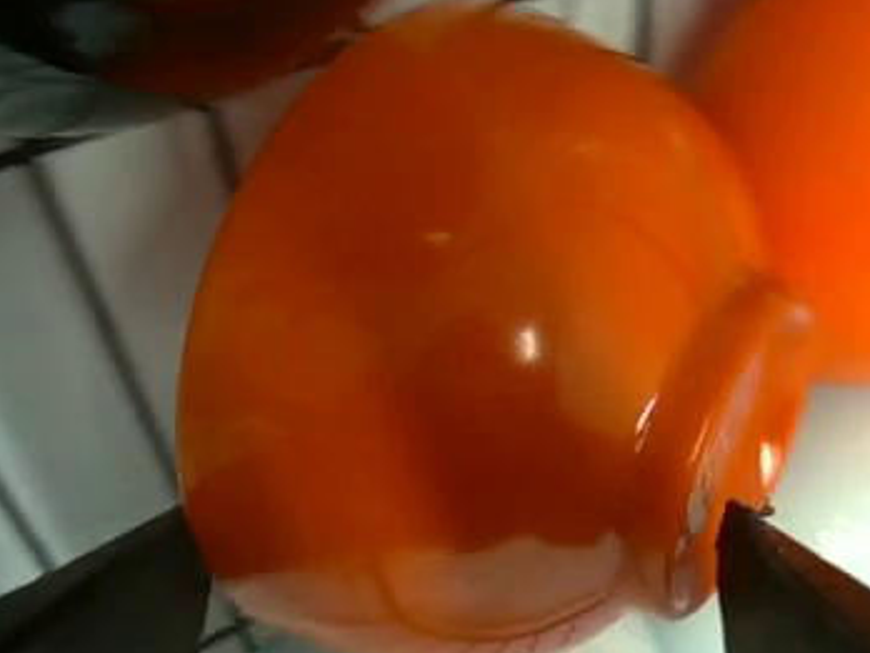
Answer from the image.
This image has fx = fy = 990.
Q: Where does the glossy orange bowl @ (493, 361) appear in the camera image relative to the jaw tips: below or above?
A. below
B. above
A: B
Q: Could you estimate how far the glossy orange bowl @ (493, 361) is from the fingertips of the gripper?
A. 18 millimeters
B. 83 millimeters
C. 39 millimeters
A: C
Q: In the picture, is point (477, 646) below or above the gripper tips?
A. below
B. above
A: A
